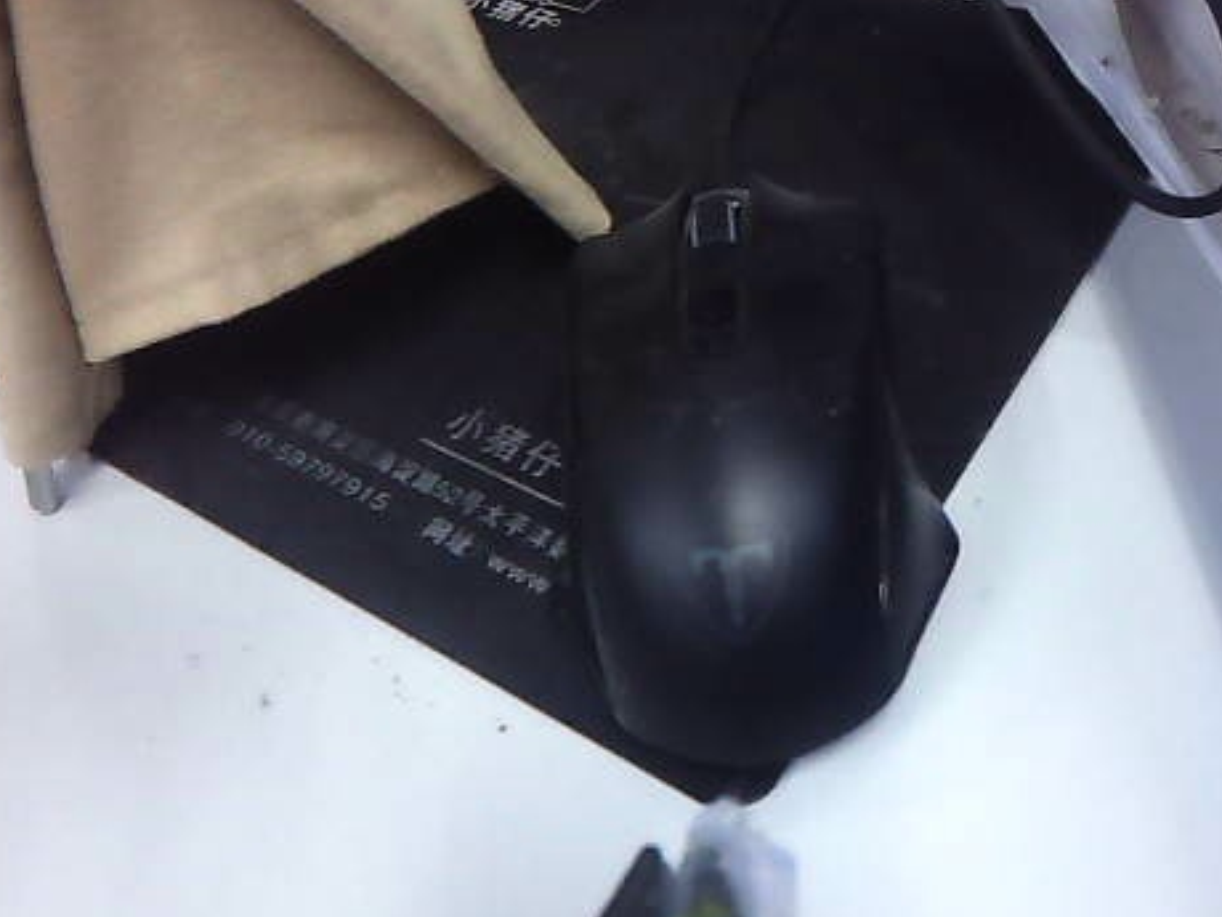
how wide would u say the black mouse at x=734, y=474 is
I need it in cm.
About 6 cm, judging by the image.
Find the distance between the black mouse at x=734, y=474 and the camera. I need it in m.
Looks like 0.18 m.
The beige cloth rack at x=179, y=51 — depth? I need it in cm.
20 cm, roughly.
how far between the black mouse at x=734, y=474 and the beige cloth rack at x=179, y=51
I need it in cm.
Close to 11 cm.
